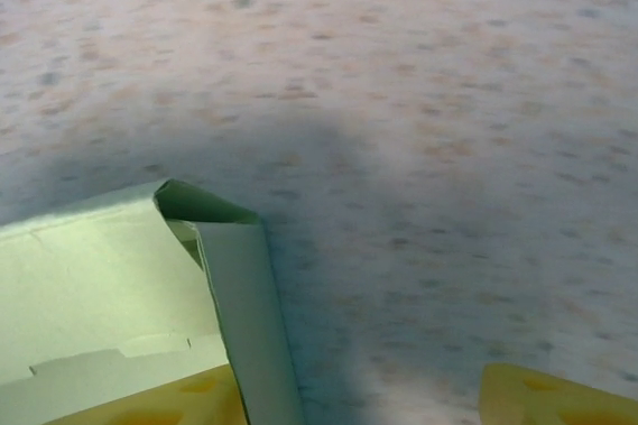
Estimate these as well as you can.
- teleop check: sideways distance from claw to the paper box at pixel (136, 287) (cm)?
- 4.8 cm left
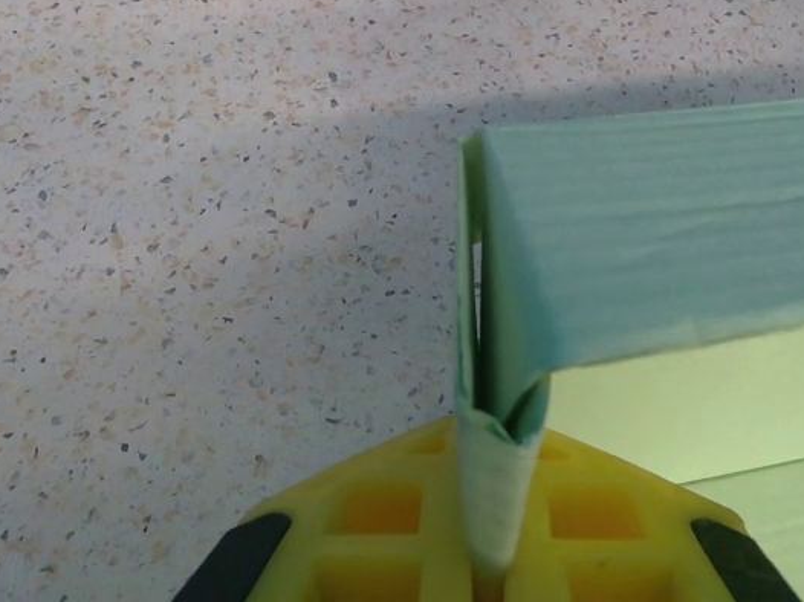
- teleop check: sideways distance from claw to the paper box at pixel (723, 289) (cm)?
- 2.1 cm right
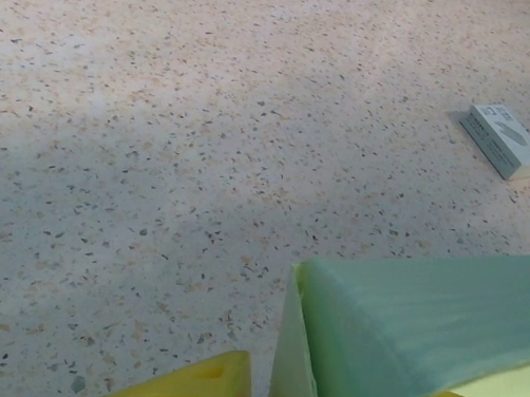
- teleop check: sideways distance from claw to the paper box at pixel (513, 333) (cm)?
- 4.0 cm right
